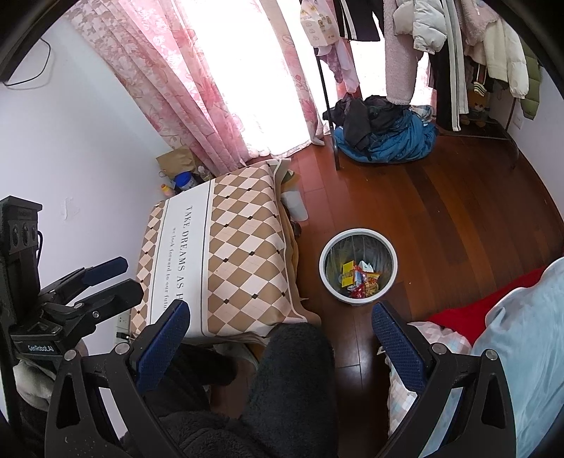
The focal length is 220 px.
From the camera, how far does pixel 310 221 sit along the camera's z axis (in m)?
1.11

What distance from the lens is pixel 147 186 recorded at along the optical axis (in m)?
1.25

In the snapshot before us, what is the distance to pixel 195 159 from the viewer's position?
136.6 centimetres

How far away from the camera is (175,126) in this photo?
1.03 metres

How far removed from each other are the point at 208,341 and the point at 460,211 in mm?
1268

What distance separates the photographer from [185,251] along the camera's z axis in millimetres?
682

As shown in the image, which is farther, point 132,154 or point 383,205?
point 132,154

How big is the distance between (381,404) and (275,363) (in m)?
0.63

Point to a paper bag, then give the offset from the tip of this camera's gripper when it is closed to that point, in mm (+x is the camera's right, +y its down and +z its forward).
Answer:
(176,163), offset (-749, -577, 1237)

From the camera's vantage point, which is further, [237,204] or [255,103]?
[255,103]

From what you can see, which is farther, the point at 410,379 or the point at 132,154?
the point at 132,154

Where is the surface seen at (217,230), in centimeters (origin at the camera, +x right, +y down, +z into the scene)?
(-20.1, -2.7, 67.4)

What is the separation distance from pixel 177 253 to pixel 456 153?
1.65 m

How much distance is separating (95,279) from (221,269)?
0.44 meters

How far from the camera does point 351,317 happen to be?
82.4cm

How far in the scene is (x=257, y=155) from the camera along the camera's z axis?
4.864 feet

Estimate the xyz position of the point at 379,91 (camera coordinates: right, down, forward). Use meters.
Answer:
(0.670, -0.999, 1.107)

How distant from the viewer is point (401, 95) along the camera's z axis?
2.473 feet
